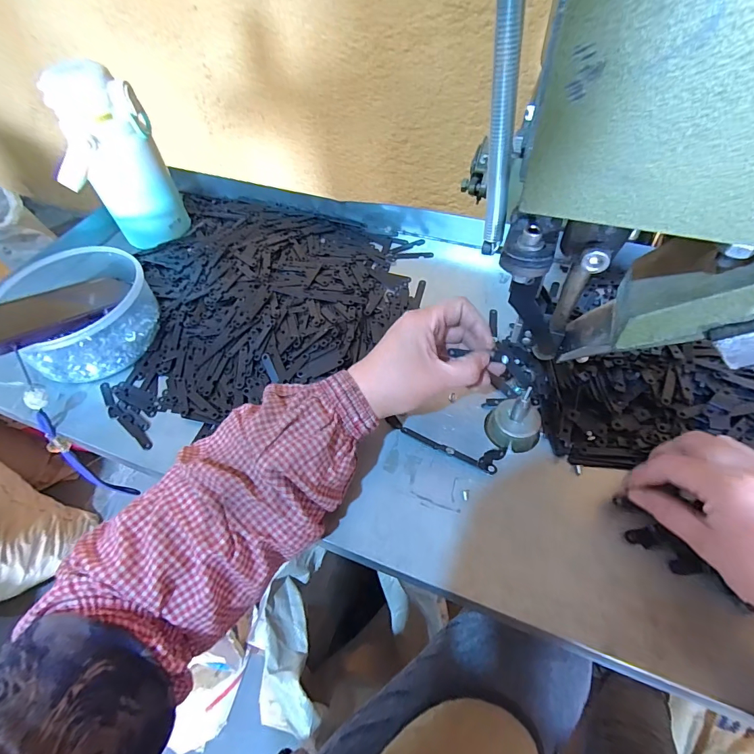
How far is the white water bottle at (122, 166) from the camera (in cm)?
49.0
